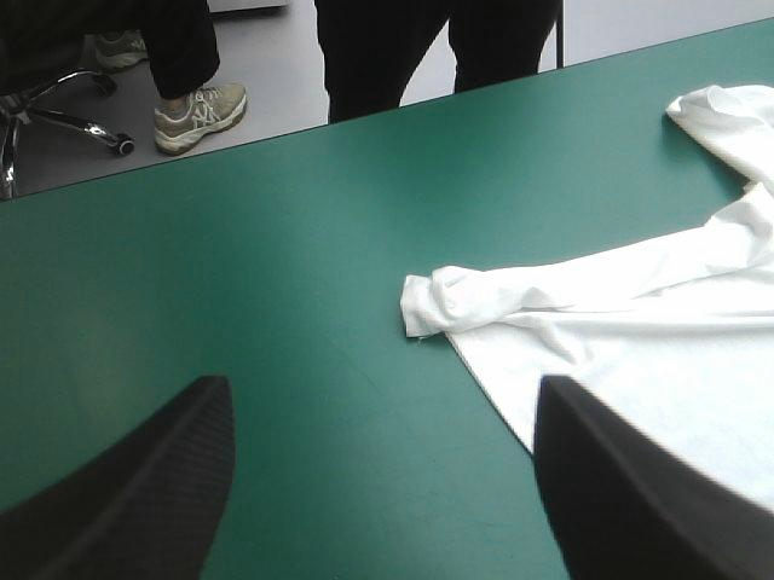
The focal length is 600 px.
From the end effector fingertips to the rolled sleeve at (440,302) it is 39.7 centimetres.
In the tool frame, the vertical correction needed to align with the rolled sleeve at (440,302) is 14.4 centimetres down.
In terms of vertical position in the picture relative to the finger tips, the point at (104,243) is further up.
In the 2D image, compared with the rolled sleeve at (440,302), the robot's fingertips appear lower.
